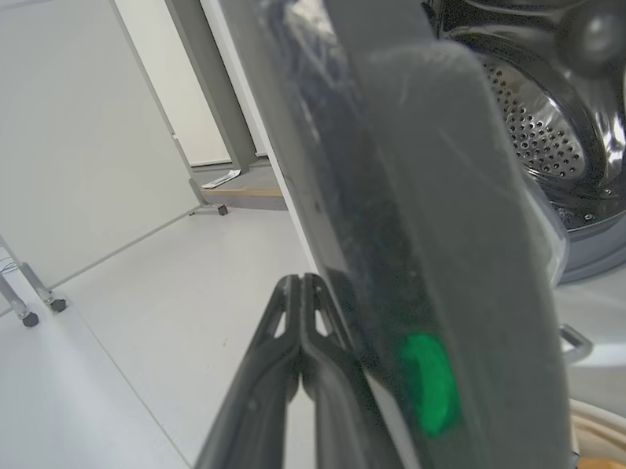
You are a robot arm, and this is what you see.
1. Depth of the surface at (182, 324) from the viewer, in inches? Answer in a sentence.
The range from the camera to the surface at (182, 324) is 53.1 in.
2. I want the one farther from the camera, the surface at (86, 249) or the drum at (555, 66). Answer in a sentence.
In this photo, of the surface at (86, 249) and the drum at (555, 66), the more distant one is the surface at (86, 249).
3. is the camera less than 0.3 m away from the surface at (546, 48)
nope
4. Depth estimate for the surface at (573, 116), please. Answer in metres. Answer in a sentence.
The estimated depth of the surface at (573, 116) from the camera is 0.681 m.
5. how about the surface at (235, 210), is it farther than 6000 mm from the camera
nope
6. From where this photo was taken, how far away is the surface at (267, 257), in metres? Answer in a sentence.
The camera sees the surface at (267, 257) at a depth of 1.644 m.
